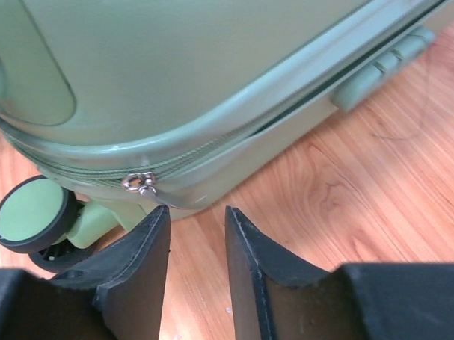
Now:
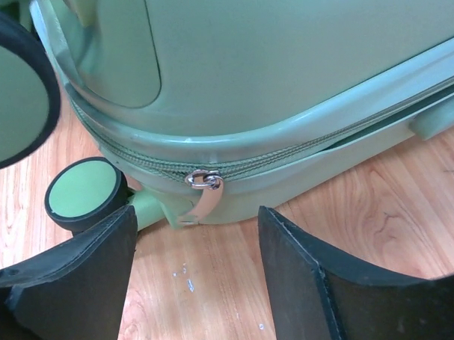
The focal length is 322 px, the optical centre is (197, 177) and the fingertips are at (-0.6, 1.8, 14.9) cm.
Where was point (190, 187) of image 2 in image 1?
[128, 191]
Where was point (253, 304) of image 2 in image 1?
[218, 290]
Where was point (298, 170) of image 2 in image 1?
[232, 157]
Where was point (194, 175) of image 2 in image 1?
[129, 179]
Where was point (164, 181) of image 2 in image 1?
[105, 189]
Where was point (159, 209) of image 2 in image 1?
[111, 217]
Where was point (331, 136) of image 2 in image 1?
[253, 121]
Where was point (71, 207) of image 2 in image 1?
[20, 230]
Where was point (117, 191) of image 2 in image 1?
[65, 206]
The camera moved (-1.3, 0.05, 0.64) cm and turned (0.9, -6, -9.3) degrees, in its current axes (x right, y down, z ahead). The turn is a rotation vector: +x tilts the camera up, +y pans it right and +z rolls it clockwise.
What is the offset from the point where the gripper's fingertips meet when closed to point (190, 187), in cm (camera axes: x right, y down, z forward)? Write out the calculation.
Match in image 1: (128, 191)
Lens distortion: small
Corrected for the turn = (128, 191) rotated by (-0.9, 6, 9.3) degrees = (161, 187)
Shift in x = 161 - 190 = -29 px
Pixels from centre = 161 - 197 = -36 px
Depth = (focal length * move right - pixels from centre * move ahead) / shift = (322 * (-1.3) - (-36) * 0.64) / (-29) = (-418.6 - (-23.04)) / (-29) = -395.56 / (-29) = 13.6 cm
Right of the camera = (x - centre x) * depth / focal length = (190 - 197) * 13.6 / 322 = -0.3 cm
Down from the camera = (y - centre y) * depth / focal length = (187 - 177) * 13.6 / 322 = 0.4 cm
Offset = (right, down, depth) - fingertips = (-0.3, 0.4, 13.6) - (-0.6, 1.8, 14.9) = (0.3, -1.4, -1.3) cm
Between the fingers? no
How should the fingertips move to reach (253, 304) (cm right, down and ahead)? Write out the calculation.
Match in image 1: (218, 290)
Lens distortion: small
Corrected for the turn = (218, 290) rotated by (-0.9, 6, 9.3) degrees = (233, 301)
Shift in x = 233 - 253 = -20 px
Pixels from centre = 233 - 197 = 36 px
Depth = (focal length * move right - pixels from centre * move ahead) / shift = (322 * (-1.3) - 36 * 0.64) / (-20) = (-418.6 - 23.04) / (-20) = -441.64 / (-20) = 22.1 cm
Right of the camera = (x - centre x) * depth / focal length = (253 - 197) * 22.1 / 322 = 3.8 cm
Down from the camera = (y - centre y) * depth / focal length = (304 - 177) * 22.1 / 322 = 8.7 cm
Offset = (right, down, depth) - fingertips = (3.8, 8.7, 22.1) - (-0.6, 1.8, 14.9) = (4.4, 6.9, 7.2) cm
Between the fingers? no
